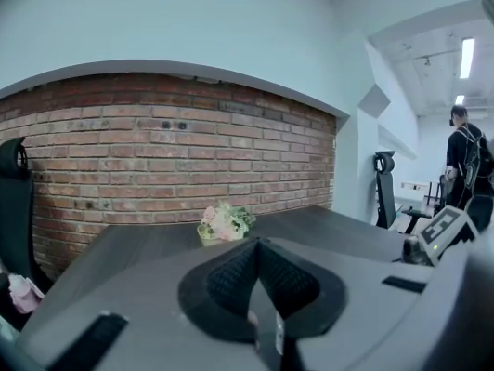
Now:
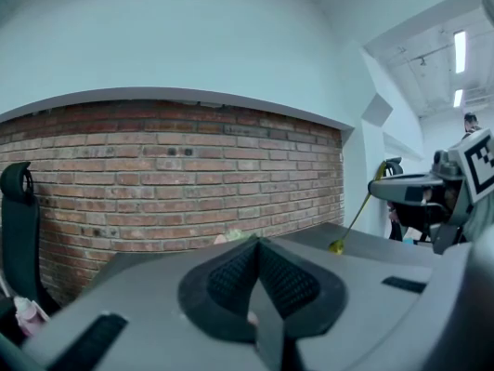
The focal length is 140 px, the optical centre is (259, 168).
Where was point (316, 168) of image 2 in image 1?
[308, 152]
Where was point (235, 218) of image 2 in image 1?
[225, 194]
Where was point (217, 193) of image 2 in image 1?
[209, 168]
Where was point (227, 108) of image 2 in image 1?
[224, 84]
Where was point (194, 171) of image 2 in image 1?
[187, 145]
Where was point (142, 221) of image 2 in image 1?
[134, 193]
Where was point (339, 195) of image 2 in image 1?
[329, 180]
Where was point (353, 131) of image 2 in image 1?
[348, 119]
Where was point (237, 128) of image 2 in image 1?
[232, 105]
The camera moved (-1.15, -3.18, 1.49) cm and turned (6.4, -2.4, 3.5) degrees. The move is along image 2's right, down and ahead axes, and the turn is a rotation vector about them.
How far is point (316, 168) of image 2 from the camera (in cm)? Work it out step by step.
Match in image 1: (308, 152)
Lens distortion: small
Corrected for the turn = (308, 152) rotated by (-6.4, 2.4, -3.5) degrees = (314, 164)
Parallax in y = 164 − 168 = -4 px, too small to triangulate
Depth by eye ≈ 87.8 cm
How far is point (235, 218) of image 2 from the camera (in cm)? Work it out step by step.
Match in image 1: (225, 194)
Lens distortion: small
Corrected for the turn = (225, 194) rotated by (-6.4, 2.4, -3.5) degrees = (232, 212)
Parallax in y = 212 − 218 = -6 px, too small to triangulate
Depth by eye ≈ 64.0 cm
